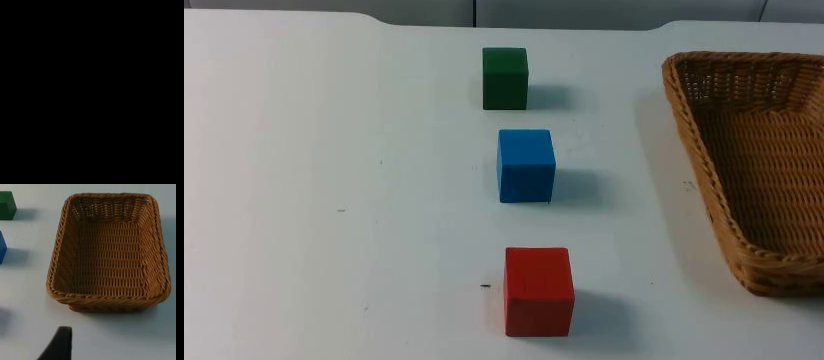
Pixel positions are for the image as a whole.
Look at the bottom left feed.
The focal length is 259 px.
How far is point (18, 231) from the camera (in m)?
0.613
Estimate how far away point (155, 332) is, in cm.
42.2
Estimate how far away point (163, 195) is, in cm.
67.8
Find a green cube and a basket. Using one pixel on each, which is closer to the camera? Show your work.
Green cube: pixel (1, 204), depth ≈ 60.8 cm
Basket: pixel (57, 268), depth ≈ 44.4 cm
Comparison: 44.4 < 60.8
Answer: basket
